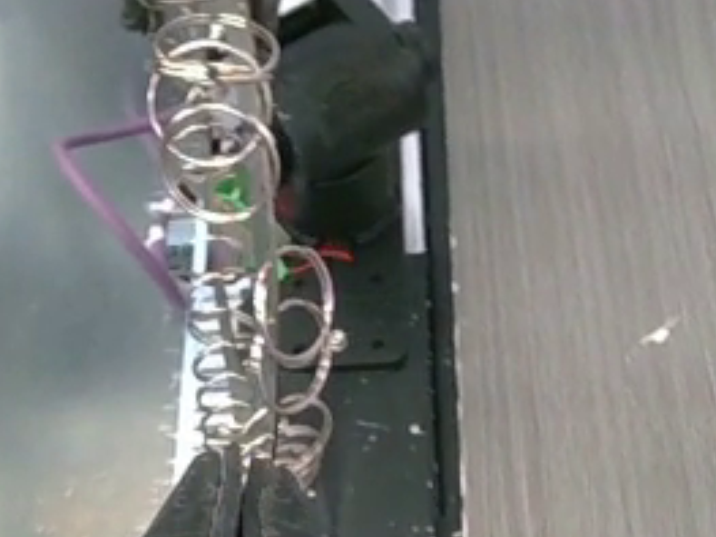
### How far is the spot at <235, 74> from me, looking through this camera?
roughly 7.8 inches

### Along the viewing direction, how far away is the spot at <709, 6>?
roughly 25.6 inches

### Depth order question: does the spot at <431, 189> come after the spot at <589, 437> going away from the camera? Reply YES or NO.
YES

